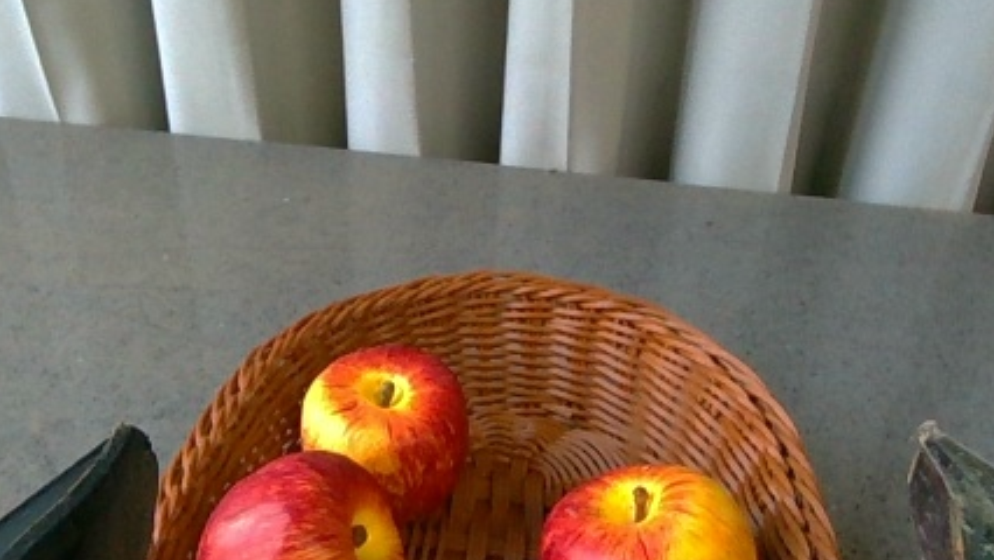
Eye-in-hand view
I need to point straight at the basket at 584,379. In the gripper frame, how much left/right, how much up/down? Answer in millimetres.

Right 61 mm / down 201 mm.

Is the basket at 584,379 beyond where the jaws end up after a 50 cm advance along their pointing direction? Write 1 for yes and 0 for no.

0

